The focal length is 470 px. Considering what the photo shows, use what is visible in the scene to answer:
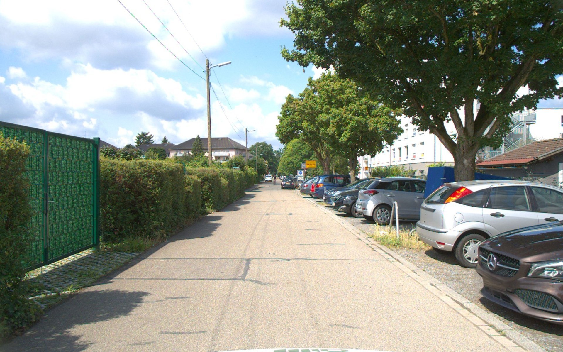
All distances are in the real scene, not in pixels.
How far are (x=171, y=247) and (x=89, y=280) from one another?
3.16m

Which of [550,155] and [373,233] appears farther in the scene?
[550,155]

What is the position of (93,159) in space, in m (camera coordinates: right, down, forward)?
(-3.73, -0.25, 9.17)

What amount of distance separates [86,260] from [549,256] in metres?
7.21

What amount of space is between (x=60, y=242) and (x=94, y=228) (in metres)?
1.47

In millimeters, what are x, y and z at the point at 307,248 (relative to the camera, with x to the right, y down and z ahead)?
(460, 1524, 10103)

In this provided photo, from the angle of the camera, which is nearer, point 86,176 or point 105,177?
point 86,176

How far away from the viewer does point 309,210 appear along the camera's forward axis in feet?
69.6

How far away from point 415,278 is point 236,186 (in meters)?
23.6

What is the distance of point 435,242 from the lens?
8.46 m

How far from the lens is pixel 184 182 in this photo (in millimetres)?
13827

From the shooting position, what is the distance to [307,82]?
39531 millimetres

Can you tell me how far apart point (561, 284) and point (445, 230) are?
3607 millimetres

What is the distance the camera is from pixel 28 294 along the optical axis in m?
5.16

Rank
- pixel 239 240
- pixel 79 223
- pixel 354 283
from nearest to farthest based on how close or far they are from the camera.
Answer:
pixel 354 283 < pixel 79 223 < pixel 239 240

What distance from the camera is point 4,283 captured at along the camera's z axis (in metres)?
4.50

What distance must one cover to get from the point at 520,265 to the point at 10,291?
5.29 metres

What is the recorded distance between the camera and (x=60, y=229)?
783cm

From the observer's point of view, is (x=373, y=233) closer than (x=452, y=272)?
No

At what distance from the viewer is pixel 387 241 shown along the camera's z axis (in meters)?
10.6

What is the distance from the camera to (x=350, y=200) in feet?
58.2

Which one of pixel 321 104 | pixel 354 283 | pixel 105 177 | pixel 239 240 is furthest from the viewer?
pixel 321 104

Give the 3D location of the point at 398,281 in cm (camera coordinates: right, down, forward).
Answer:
(166, 153, 703)
